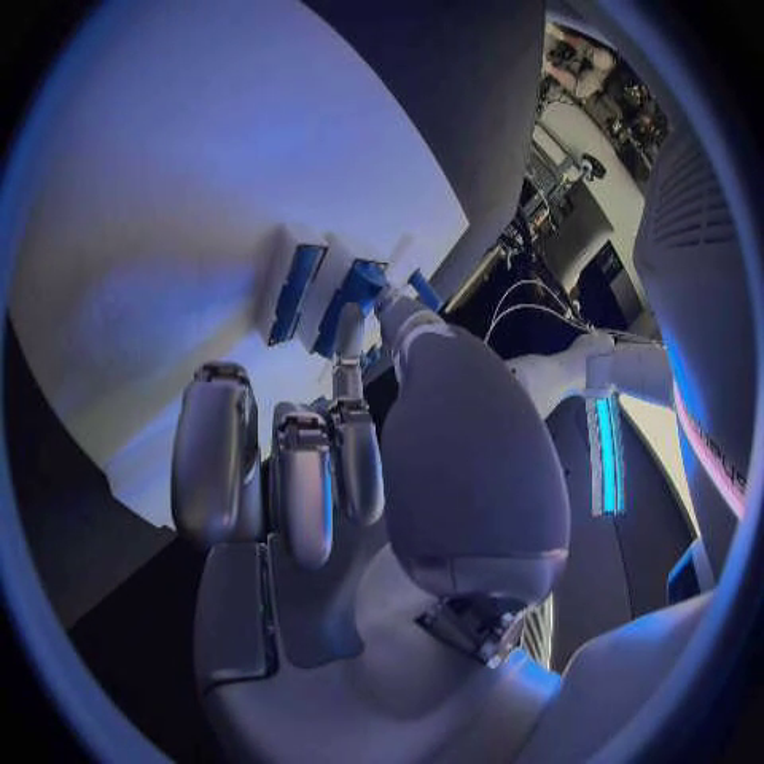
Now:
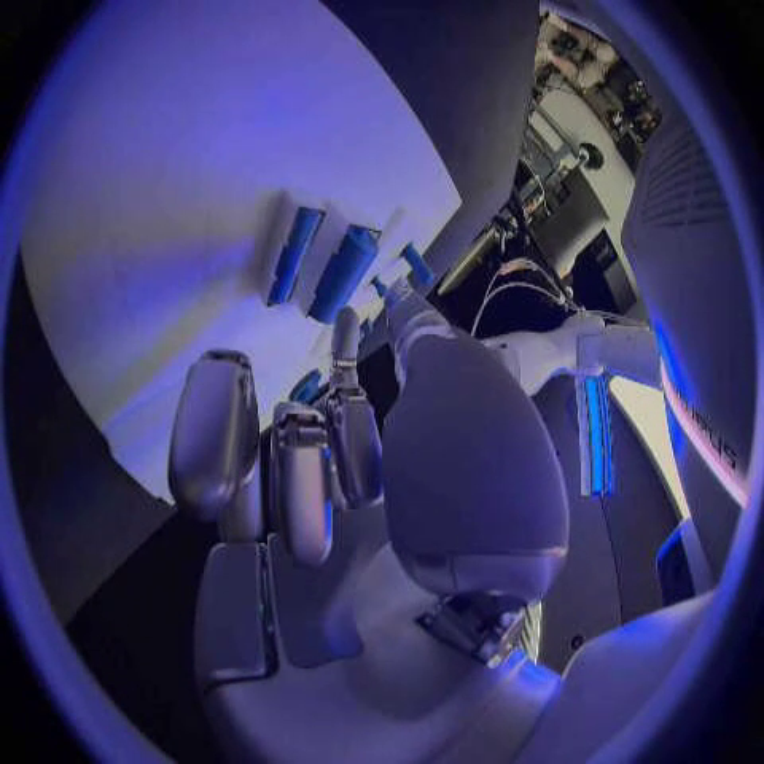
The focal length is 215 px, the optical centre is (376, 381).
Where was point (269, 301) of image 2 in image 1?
[271, 340]
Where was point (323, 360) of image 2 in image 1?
[327, 387]
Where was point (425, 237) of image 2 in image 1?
[432, 262]
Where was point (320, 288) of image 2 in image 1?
[325, 325]
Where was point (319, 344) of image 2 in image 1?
[323, 375]
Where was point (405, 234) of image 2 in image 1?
[412, 262]
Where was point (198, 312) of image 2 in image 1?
[196, 353]
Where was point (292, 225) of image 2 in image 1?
[292, 262]
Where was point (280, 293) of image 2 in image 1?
[282, 331]
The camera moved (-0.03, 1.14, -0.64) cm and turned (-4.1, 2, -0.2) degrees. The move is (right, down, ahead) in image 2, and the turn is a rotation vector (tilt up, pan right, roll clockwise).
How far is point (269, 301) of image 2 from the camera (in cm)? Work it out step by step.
Match in image 1: (271, 340)
Lens distortion: too large to triangulate
Estimated depth ≈ 11.5 cm
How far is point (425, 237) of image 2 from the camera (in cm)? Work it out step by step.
Match in image 1: (432, 262)
Lens distortion: too large to triangulate
Estimated depth ≈ 27.0 cm
